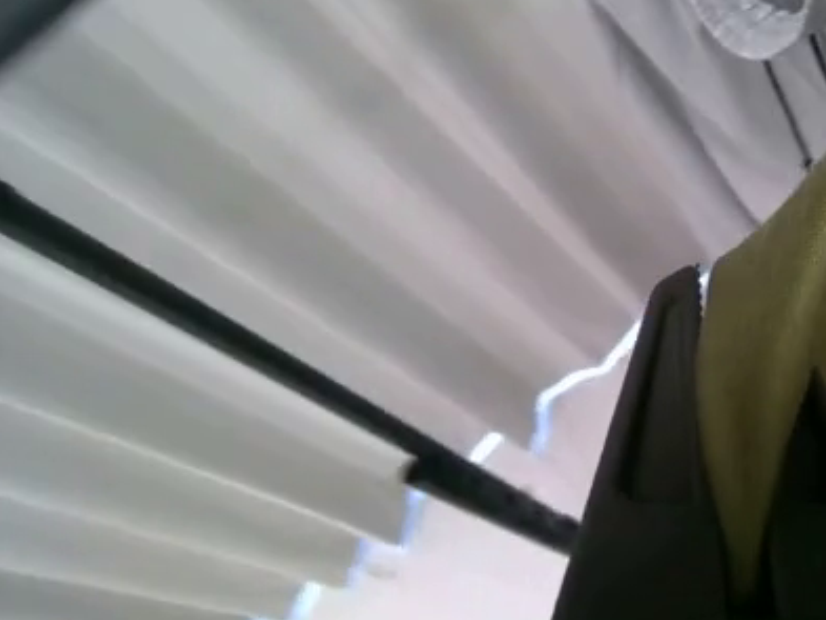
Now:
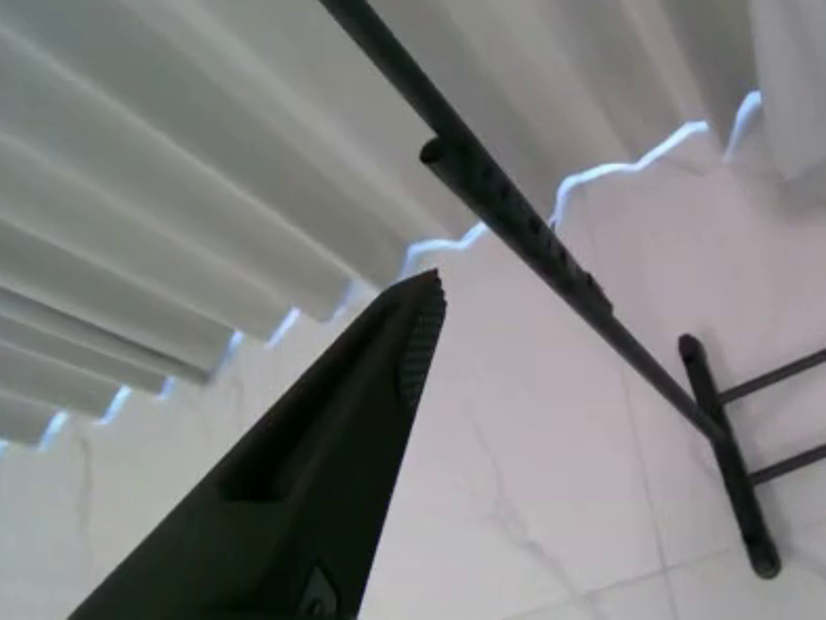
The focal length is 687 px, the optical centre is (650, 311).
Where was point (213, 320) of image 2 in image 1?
[231, 614]
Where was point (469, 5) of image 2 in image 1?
[423, 279]
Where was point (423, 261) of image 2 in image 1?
[425, 504]
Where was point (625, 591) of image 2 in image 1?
out of view
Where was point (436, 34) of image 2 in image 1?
[398, 310]
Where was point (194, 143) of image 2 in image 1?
[196, 458]
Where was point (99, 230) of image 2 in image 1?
[114, 558]
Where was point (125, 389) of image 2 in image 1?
out of view
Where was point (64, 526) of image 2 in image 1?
out of view
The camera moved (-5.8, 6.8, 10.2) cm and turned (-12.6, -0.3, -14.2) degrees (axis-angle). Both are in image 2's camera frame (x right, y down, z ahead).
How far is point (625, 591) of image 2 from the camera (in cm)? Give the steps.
Same point in image 1: out of view, so can't triangulate
Depth by eye ~ 104.5 cm
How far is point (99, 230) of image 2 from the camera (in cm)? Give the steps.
Same point in image 1: (114, 558)
Lens distortion: too large to triangulate
Depth by eye ~ 122.0 cm
